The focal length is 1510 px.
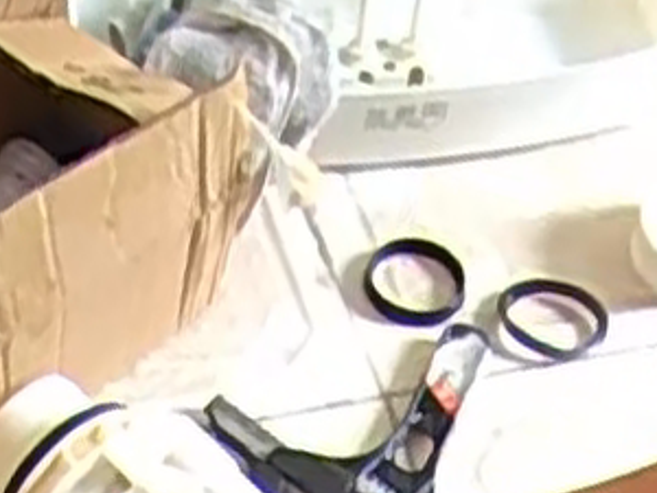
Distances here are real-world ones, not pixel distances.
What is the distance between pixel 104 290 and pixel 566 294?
27.3 cm

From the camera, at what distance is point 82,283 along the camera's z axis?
2.198 ft

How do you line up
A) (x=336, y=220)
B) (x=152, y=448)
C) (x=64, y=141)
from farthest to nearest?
(x=336, y=220) → (x=64, y=141) → (x=152, y=448)

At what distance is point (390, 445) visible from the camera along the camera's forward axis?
76.3 cm

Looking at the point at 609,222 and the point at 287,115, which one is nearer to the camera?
the point at 287,115

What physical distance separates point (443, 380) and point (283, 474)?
104 mm

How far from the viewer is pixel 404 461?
76.0 cm

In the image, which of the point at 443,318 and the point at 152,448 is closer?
the point at 152,448

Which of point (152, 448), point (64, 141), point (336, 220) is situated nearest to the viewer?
point (152, 448)

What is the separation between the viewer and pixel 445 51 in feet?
3.434

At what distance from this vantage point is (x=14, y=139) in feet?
2.605

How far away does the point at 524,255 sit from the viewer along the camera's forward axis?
902 mm

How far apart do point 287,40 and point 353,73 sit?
0.336ft

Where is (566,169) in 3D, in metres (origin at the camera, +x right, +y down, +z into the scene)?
(0.144, -0.047, 0.943)

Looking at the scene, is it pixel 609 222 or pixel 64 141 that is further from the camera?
pixel 609 222

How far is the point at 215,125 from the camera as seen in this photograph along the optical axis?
678mm

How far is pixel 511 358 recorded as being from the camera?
810 mm

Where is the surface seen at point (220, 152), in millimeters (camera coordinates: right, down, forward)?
(-50, -43, 694)

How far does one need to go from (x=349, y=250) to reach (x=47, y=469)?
0.261m

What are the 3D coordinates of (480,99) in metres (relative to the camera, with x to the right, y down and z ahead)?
(0.085, -0.083, 0.868)

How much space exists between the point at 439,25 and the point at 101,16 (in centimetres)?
24.1

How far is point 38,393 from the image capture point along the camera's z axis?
2.254 feet

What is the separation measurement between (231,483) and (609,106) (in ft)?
1.099
